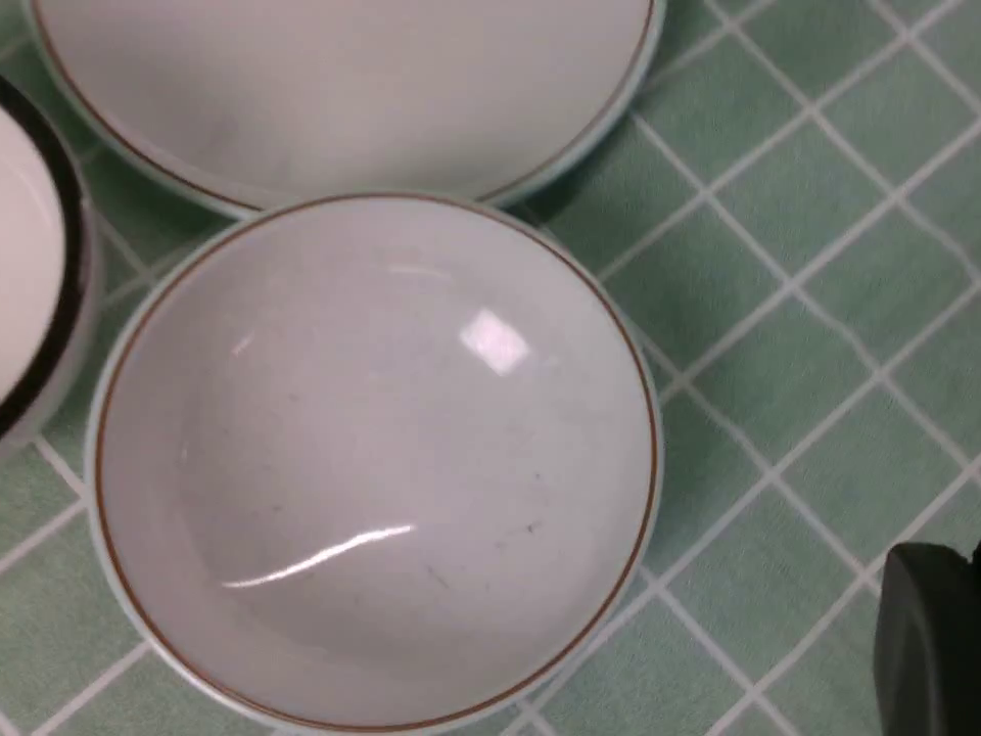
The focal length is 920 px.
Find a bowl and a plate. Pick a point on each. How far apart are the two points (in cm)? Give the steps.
Bowl: at (373, 460), depth ≈ 26.1 cm
Plate: at (342, 92), depth ≈ 27.7 cm
Gap across the image ≈ 11.0 cm
Depth gap = 27.7 − 26.1 = 1.6 cm
Straight-line distance = √(gap across the image² + depth gap²) = √(11.0² + 1.6²) = 11.1 cm
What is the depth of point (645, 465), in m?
0.254
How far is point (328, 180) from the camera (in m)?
0.270
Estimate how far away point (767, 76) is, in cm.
32.0
